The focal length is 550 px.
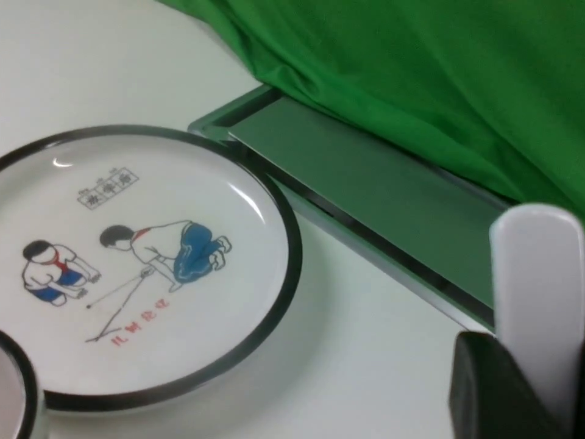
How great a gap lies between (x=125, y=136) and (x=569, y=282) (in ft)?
0.98

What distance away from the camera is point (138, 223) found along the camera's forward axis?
0.33m

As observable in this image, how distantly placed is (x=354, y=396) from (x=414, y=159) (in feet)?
0.63

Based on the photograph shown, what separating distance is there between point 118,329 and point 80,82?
0.722 feet

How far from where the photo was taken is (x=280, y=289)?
0.935 ft

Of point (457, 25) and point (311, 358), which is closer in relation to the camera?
point (311, 358)

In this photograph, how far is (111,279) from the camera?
0.30 m

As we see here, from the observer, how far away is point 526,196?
37.4cm

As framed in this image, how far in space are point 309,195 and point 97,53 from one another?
0.21 m

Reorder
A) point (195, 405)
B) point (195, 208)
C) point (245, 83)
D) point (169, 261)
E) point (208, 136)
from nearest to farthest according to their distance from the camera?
point (195, 405), point (169, 261), point (195, 208), point (208, 136), point (245, 83)

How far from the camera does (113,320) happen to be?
28.2 centimetres

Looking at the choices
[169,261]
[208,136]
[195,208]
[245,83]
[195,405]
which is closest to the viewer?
[195,405]

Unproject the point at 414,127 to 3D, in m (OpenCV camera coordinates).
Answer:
(0.088, -0.066, 0.396)

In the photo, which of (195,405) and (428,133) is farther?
(428,133)

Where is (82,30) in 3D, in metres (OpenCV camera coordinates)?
(-0.170, -0.153, 0.465)

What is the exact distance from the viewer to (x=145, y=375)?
0.26 metres

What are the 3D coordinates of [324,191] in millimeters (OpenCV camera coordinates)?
(21, -19, 368)

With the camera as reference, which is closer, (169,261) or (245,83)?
(169,261)

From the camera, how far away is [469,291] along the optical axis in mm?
325

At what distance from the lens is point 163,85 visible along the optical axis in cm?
42.9

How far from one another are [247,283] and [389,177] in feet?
0.46

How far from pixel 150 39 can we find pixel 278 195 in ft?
0.72

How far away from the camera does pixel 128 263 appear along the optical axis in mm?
306
